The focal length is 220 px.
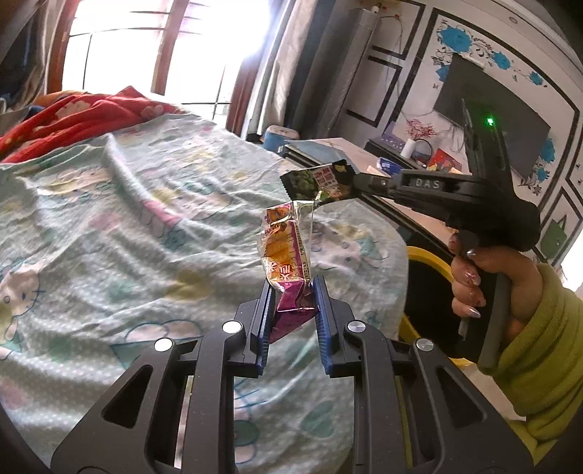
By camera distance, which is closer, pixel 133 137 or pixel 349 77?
pixel 133 137

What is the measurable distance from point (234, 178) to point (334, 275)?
19.3 cm

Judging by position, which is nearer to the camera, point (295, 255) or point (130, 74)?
point (295, 255)

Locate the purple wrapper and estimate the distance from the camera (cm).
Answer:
(288, 270), 11.0 cm

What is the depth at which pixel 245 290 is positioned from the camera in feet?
0.541

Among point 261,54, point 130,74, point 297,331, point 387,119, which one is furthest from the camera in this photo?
point 387,119

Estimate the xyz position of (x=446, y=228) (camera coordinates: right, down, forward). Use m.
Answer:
(0.695, -0.020, 0.838)

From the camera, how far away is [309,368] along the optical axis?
0.136 metres

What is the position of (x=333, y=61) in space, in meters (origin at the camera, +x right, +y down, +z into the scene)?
(0.430, -1.739, 1.764)

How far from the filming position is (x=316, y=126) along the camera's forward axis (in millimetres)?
2204

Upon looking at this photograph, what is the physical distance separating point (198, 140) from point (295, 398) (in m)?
0.410

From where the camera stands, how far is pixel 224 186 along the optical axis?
0.912ft

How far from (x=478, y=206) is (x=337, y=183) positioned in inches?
5.72

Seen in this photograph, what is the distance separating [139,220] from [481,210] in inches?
11.36

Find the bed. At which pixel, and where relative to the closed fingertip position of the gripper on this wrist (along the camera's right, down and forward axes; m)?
(109, 204), offset (-0.197, -0.065, 0.053)

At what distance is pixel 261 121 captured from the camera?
1.874m

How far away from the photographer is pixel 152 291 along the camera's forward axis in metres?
0.142

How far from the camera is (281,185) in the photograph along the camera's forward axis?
331 millimetres

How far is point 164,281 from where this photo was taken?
6.00 inches
